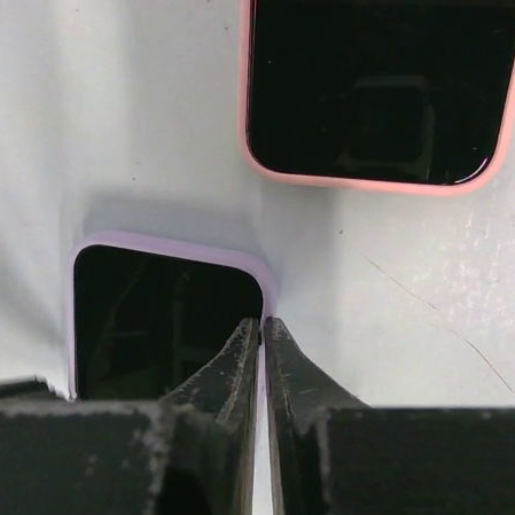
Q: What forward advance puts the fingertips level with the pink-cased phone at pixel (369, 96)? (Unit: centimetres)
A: 4 cm.
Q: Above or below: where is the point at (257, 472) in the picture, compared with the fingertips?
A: Below.
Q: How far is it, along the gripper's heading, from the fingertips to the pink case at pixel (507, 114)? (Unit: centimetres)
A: 3 cm.
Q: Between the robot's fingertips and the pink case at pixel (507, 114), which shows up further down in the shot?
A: The robot's fingertips.
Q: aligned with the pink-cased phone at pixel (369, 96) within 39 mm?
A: No.
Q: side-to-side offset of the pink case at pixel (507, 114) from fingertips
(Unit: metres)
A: 0.07 m to the right.
